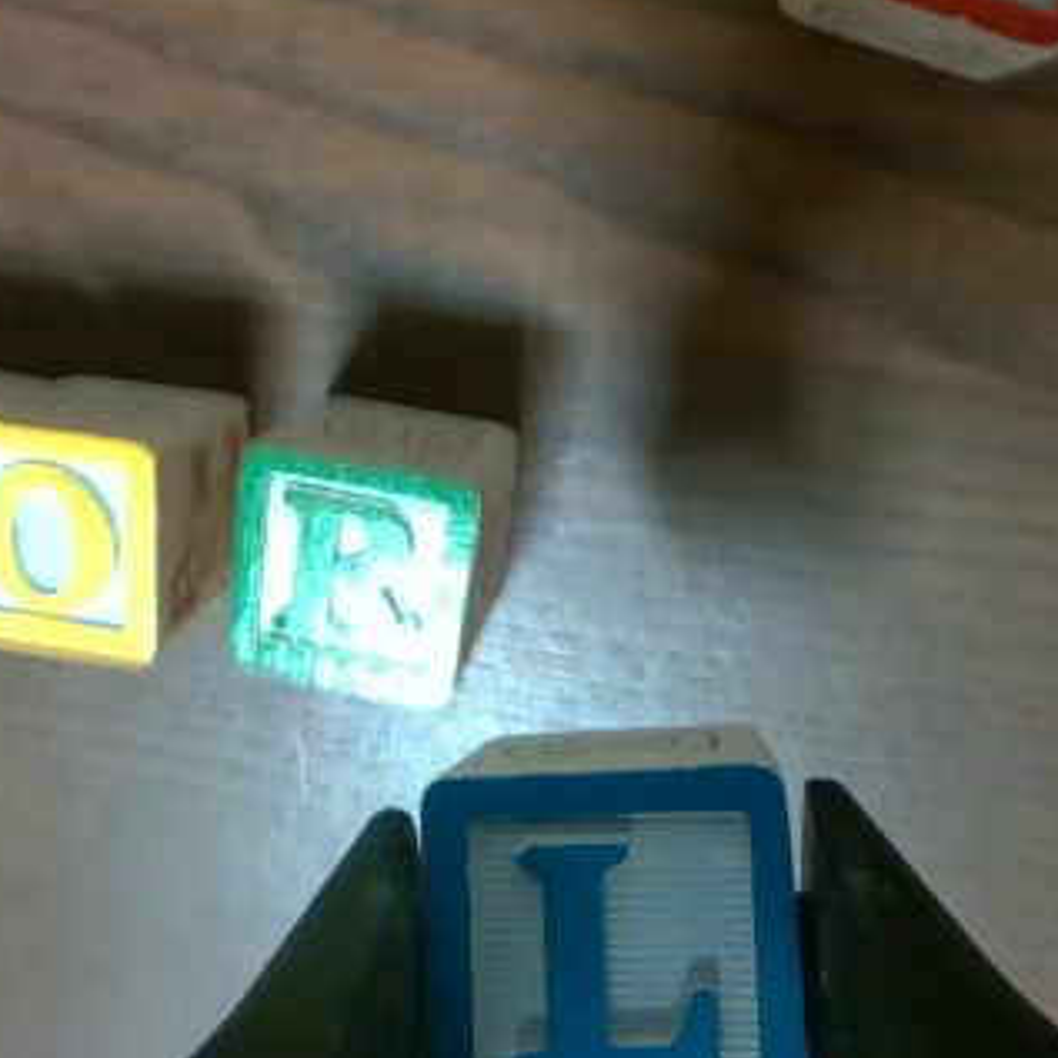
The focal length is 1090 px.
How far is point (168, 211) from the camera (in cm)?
15.5
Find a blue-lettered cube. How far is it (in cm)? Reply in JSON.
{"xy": [602, 836], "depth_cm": 8.7}
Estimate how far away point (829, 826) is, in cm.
8.4
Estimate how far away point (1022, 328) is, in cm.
14.7
